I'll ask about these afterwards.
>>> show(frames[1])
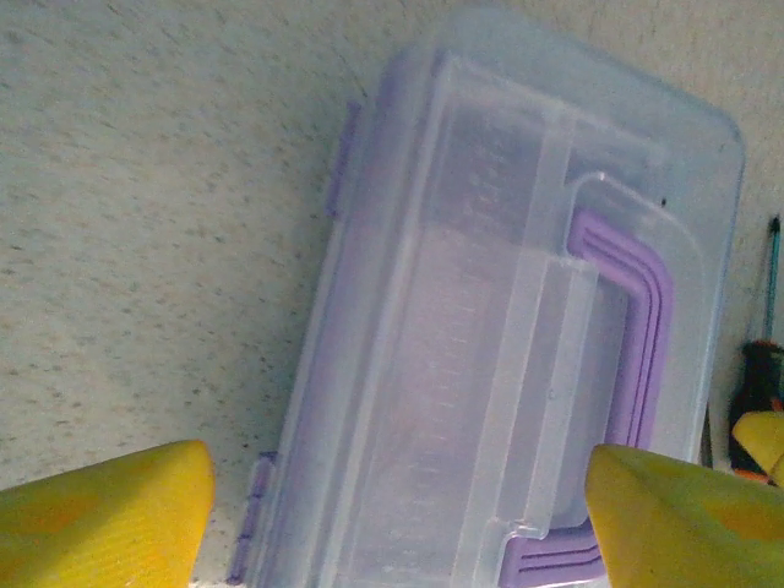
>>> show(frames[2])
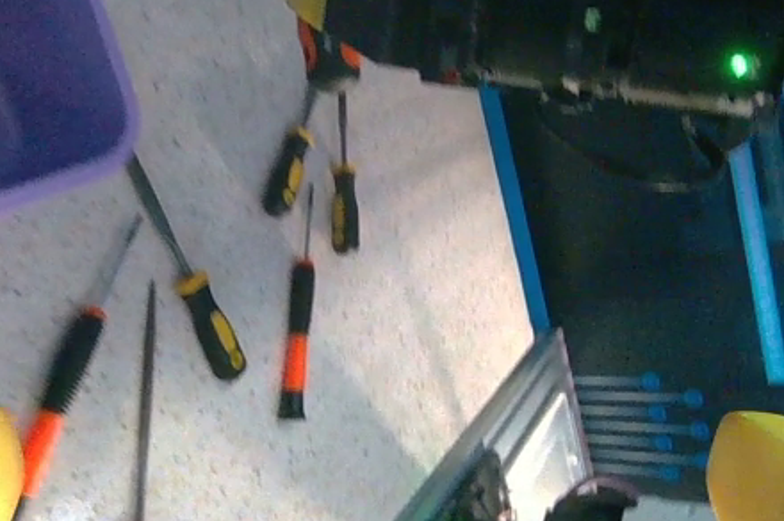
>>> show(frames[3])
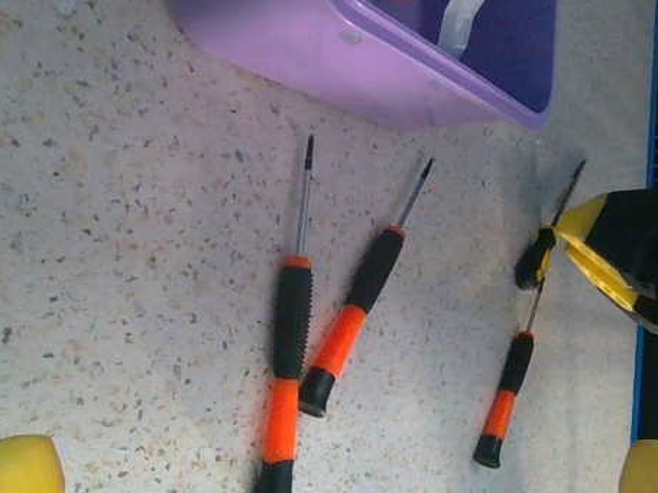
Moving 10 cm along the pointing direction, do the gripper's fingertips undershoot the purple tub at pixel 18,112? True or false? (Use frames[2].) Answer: True
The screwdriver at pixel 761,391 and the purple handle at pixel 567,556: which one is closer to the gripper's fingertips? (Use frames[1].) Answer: The purple handle
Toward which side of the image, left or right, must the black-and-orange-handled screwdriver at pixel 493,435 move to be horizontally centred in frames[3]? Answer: Left
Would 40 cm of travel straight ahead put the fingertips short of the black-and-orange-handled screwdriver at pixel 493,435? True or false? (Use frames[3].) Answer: False
